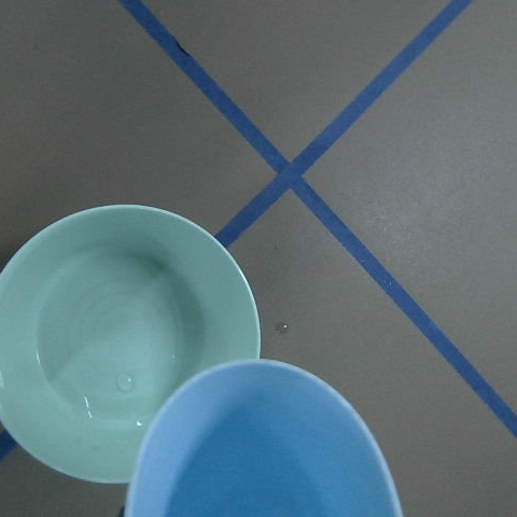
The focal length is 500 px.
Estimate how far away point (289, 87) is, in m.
0.293
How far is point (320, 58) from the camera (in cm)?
29.9
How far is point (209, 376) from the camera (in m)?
0.139
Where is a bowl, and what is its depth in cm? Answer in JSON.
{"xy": [122, 301], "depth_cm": 25.5}
